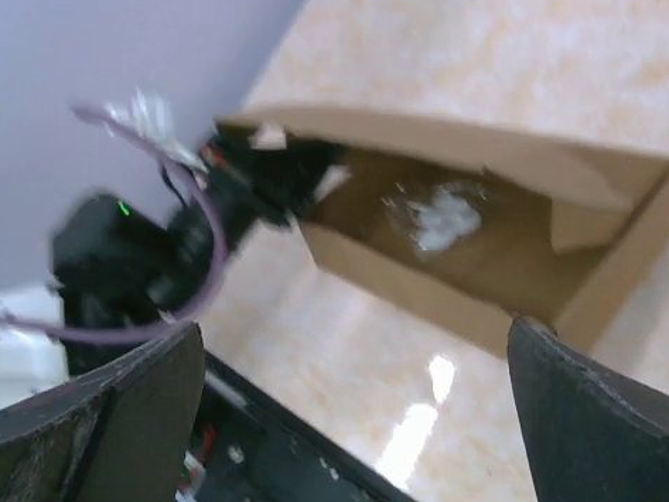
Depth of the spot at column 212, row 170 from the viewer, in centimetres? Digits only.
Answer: 43.3
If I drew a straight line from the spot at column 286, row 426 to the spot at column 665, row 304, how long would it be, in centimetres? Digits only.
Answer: 37.1
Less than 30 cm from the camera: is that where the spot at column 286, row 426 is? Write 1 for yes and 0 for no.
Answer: 0
